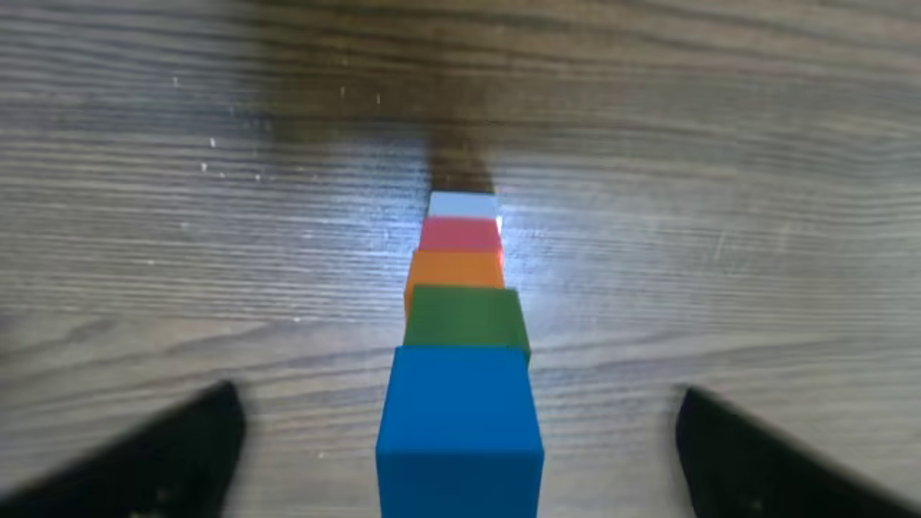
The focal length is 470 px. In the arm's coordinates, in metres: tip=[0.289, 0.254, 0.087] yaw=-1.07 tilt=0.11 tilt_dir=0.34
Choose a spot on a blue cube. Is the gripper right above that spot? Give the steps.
Blue cube: at (484, 400)
Where the gripper would land: (459, 408)
Gap right in the image: about 0.004 m
Gap up in the image: about 0.011 m
Image right, in the arm's axes = (cos(yaw), sin(yaw)) = (cos(-1.07), sin(-1.07)) = (0.480, -0.877)
Image up, in the arm's axes = (-sin(yaw), cos(yaw)) = (0.877, 0.480)
Move = gap right * image right + gap up * image up = 0.004 * (0.480, -0.877) + 0.011 * (0.877, 0.480) = (0.012, 0.002) m
Target = tip + move = (0.289, 0.254) + (0.012, 0.002) = (0.301, 0.256) m
Length of the move = sqrt(0.012^2 + 0.002^2) = 0.012 m
Lined up (within 0.02 m)? 0.012 < 0.02, so yes
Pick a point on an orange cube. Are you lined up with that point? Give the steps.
Orange cube: at (449, 268)
Where the gripper would land: (459, 408)
Gap right in the image: about -0.003 m
Gap up in the image: about 0.016 m
Image right, in the arm's axes = (cos(yaw), sin(yaw)) = (cos(-1.07), sin(-1.07)) = (0.480, -0.877)
Image up, in the arm's axes = (-sin(yaw), cos(yaw)) = (0.877, 0.480)
Move = gap right * image right + gap up * image up = -0.003 * (0.480, -0.877) + 0.016 * (0.877, 0.480) = (0.013, 0.010) m
Target = tip + move = (0.289, 0.254) + (0.013, 0.010) = (0.302, 0.264) m
Length of the move = sqrt(0.013^2 + 0.010^2) = 0.016 m
Lined up (within 0.02 m)? 0.016 < 0.02, so yes
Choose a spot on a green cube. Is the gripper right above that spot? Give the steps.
Green cube: at (458, 315)
Where the gripper would land: (459, 408)
Gap right in the image: about -0.001 m
Gap up in the image: about 0.015 m
Image right, in the arm's axes = (cos(yaw), sin(yaw)) = (cos(-1.07), sin(-1.07)) = (0.480, -0.877)
Image up, in the arm's axes = (-sin(yaw), cos(yaw)) = (0.877, 0.480)
Move = gap right * image right + gap up * image up = -0.001 * (0.480, -0.877) + 0.015 * (0.877, 0.480) = (0.013, 0.008) m
Target = tip + move = (0.289, 0.254) + (0.013, 0.008) = (0.302, 0.262) m
Length of the move = sqrt(0.013^2 + 0.008^2) = 0.015 m
Lined up (within 0.02 m)? 0.015 < 0.02, so yes
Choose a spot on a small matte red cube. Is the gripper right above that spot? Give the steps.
Small matte red cube: at (452, 235)
Where the gripper would land: (459, 408)
Gap right in the image: about -0.003 m
Gap up in the image: about 0.018 m
Image right, in the arm's axes = (cos(yaw), sin(yaw)) = (cos(-1.07), sin(-1.07)) = (0.480, -0.877)
Image up, in the arm's axes = (-sin(yaw), cos(yaw)) = (0.877, 0.480)
Move = gap right * image right + gap up * image up = -0.003 * (0.480, -0.877) + 0.018 * (0.877, 0.480) = (0.014, 0.011) m
Target = tip + move = (0.289, 0.254) + (0.014, 0.011) = (0.303, 0.265) m
Length of the move = sqrt(0.014^2 + 0.011^2) = 0.018 m
Lined up (within 0.02 m)? 0.018 < 0.02, so yes
